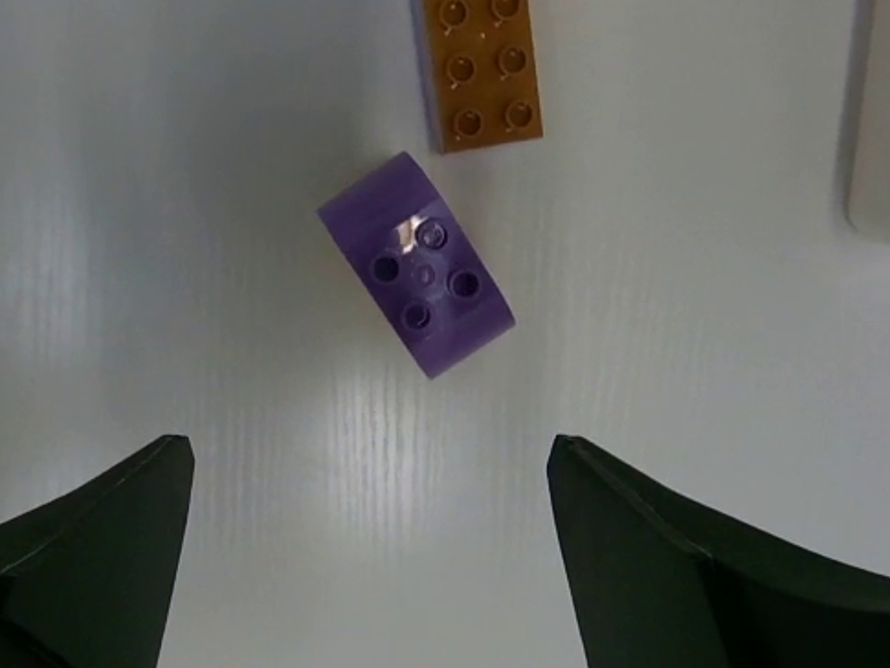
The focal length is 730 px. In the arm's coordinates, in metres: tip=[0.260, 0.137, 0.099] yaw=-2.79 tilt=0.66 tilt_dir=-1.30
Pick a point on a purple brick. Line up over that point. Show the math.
Purple brick: at (421, 265)
Where the gripper would land: (348, 354)
Error right in the image ≈ 0.018 m
Error up in the image ≈ 0.035 m
Image right, in the arm's axes = (cos(yaw), sin(yaw)) = (cos(-2.79), sin(-2.79)) = (-0.939, -0.344)
Image up, in the arm's axes = (-sin(yaw), cos(yaw)) = (0.344, -0.939)
Move = error right · image right + error up · image up = 0.018 · (-0.939, -0.344) + 0.035 · (0.344, -0.939) = (-0.005, -0.039) m
Target = tip + move = (0.260, 0.137) + (-0.005, -0.039) = (0.255, 0.098) m
Length of the move = √((-0.005)² + (-0.039)²) = 0.039 m
Already lined up (within 0.02 m)? 0.039 ≥ 0.02, so no
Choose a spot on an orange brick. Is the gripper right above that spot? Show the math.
Orange brick: at (478, 35)
Where the gripper would land: (348, 354)
Error right in the image ≈ 0.038 m
Error up in the image ≈ 0.102 m
Image right, in the arm's axes = (cos(yaw), sin(yaw)) = (cos(-2.79), sin(-2.79)) = (-0.939, -0.344)
Image up, in the arm's axes = (-sin(yaw), cos(yaw)) = (0.344, -0.939)
Move = error right · image right + error up · image up = 0.038 · (-0.939, -0.344) + 0.102 · (0.344, -0.939) = (-0.001, -0.109) m
Target = tip + move = (0.260, 0.137) + (-0.001, -0.109) = (0.259, 0.028) m
Length of the move = √((-0.001)² + (-0.109)²) = 0.109 m
Lined up (within 0.02 m)? 0.109 ≥ 0.02, so no
